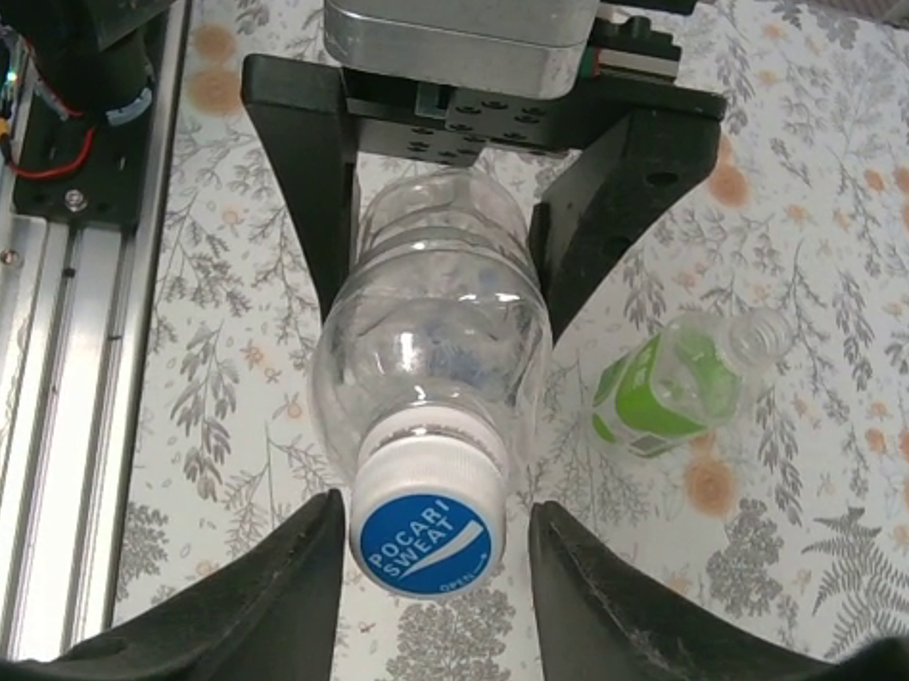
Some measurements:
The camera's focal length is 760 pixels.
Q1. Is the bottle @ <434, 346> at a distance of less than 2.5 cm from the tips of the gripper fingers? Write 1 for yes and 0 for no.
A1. 0

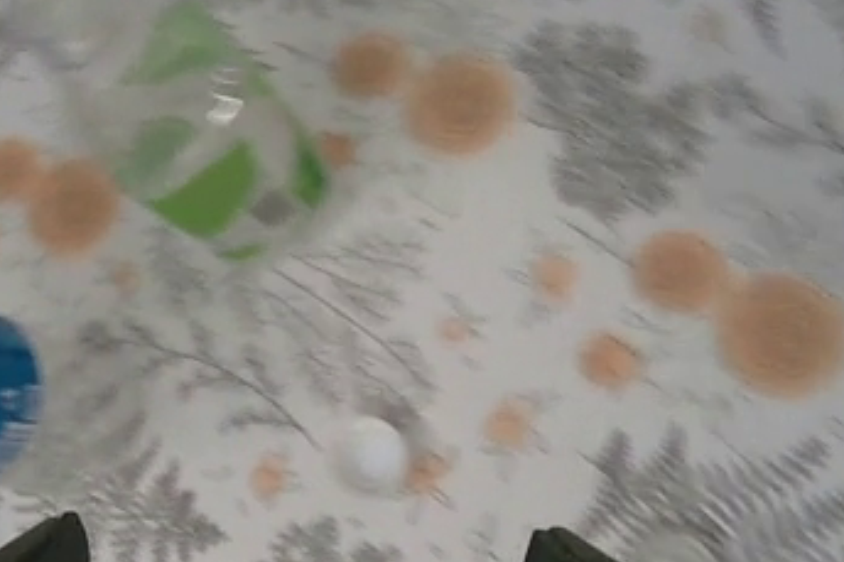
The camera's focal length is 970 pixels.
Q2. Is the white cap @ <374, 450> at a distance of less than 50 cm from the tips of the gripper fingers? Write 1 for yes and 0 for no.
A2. 1

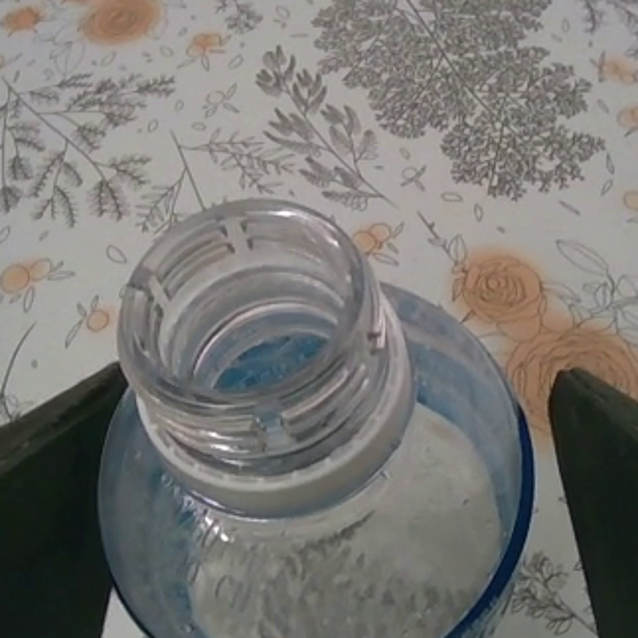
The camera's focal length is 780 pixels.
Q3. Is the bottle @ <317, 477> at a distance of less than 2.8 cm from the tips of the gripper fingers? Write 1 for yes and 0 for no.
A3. 0

